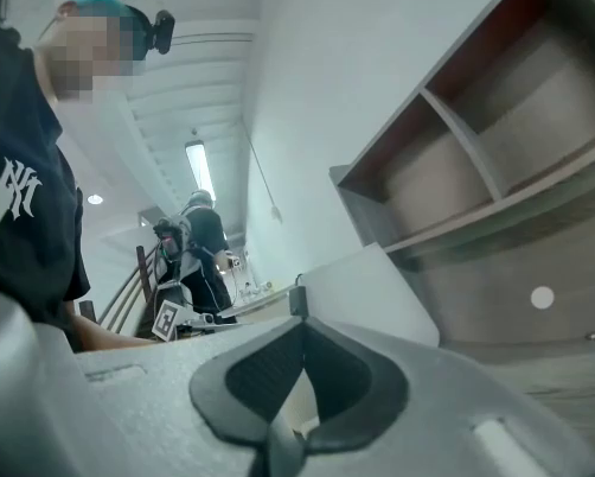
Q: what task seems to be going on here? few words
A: Unclear, perhaps collecting gripper demonstrations
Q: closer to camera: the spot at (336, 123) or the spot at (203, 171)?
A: The spot at (336, 123).
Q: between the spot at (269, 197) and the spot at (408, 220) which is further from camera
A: The spot at (269, 197).
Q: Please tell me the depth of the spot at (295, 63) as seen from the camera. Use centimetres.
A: 63.1 centimeters.
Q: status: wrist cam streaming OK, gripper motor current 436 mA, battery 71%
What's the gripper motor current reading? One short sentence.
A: The gripper motor current is 436 mA.
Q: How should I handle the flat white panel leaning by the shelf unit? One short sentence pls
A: Grip it by an edge and move it slowly so it doesn't tip or knock the shelves.
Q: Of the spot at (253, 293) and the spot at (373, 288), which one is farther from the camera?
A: The spot at (253, 293).
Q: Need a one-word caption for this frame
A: Workspace
